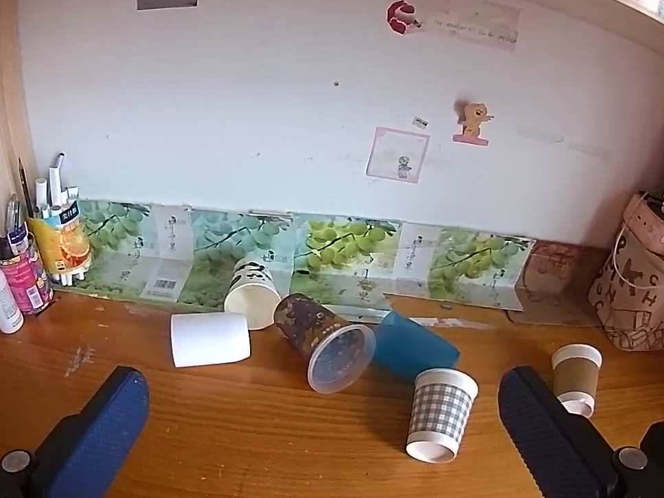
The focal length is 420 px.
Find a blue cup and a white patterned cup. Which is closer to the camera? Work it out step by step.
Blue cup: at (408, 349), depth: about 47.0 cm
White patterned cup: at (446, 395), depth: about 39.9 cm
Compare the depths: 39.9 < 47.0
Answer: white patterned cup
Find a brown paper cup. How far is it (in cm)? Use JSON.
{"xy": [575, 364], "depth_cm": 44.2}
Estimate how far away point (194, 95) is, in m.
0.498
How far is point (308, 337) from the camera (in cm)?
45.1
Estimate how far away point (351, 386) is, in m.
0.476
